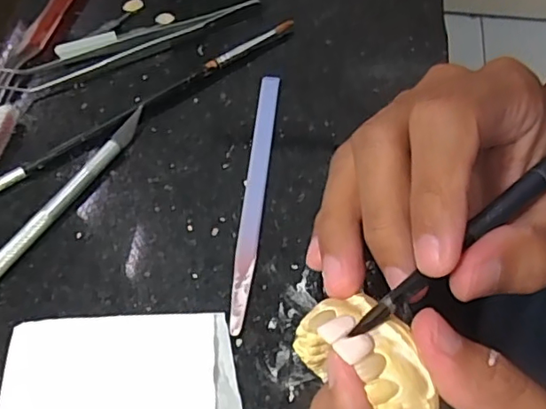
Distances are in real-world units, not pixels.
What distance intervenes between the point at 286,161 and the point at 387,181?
0.113 metres

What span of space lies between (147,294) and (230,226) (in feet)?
0.157

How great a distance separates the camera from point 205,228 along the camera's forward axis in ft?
0.864

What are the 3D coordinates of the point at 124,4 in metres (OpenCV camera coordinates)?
(-0.086, -0.116, 0.324)

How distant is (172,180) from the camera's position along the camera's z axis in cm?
27.6

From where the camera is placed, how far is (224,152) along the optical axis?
282 millimetres

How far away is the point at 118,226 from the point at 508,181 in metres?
0.172

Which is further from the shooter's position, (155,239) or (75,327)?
(155,239)

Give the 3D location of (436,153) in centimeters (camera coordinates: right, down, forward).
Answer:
(4.6, -1.4, 15.7)

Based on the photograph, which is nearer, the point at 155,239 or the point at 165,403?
the point at 165,403

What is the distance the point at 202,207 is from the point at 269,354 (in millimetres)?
76

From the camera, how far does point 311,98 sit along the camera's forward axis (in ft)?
0.976

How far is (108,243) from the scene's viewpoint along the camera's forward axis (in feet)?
0.858

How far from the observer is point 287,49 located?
31.4 centimetres

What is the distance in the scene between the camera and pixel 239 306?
24.2 centimetres

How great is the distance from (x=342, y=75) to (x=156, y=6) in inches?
4.60

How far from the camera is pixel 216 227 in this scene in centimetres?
26.3

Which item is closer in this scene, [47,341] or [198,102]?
[47,341]

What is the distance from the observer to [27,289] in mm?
252

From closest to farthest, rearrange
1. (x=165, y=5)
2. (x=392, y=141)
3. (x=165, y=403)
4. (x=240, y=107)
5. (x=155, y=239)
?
(x=392, y=141) < (x=165, y=403) < (x=155, y=239) < (x=240, y=107) < (x=165, y=5)

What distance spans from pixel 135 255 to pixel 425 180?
0.490 ft

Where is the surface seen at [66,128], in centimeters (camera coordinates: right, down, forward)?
(-10.7, -3.9, 29.3)

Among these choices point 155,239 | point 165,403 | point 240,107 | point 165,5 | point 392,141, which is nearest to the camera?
point 392,141
